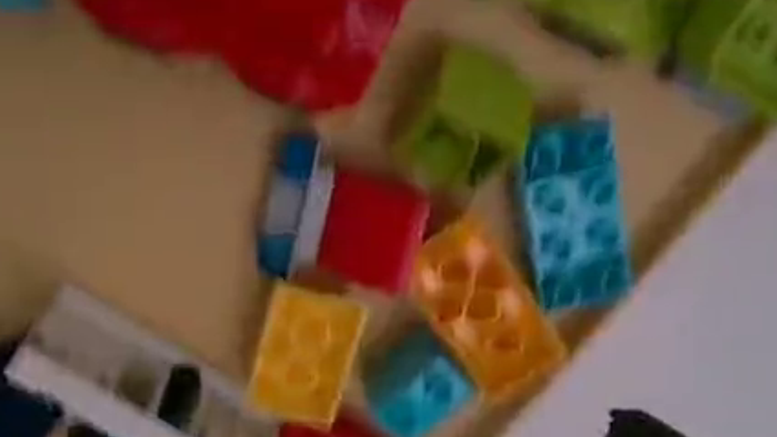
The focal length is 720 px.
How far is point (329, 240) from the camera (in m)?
0.238
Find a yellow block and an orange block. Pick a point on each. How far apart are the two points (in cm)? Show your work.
Yellow block: at (306, 350), depth ≈ 24.4 cm
Orange block: at (485, 304), depth ≈ 24.3 cm
Difference in the image plane ≈ 6.3 cm
Depth difference = 24.4 − 24.3 = 0.1 cm
Total distance = √(difference in the image plane² + depth difference²) = √(6.3² + 0.1²) = 6.3 cm
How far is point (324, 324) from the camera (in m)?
0.241
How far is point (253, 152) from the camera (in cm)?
24.7
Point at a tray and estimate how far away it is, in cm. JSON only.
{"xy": [121, 154], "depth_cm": 24.7}
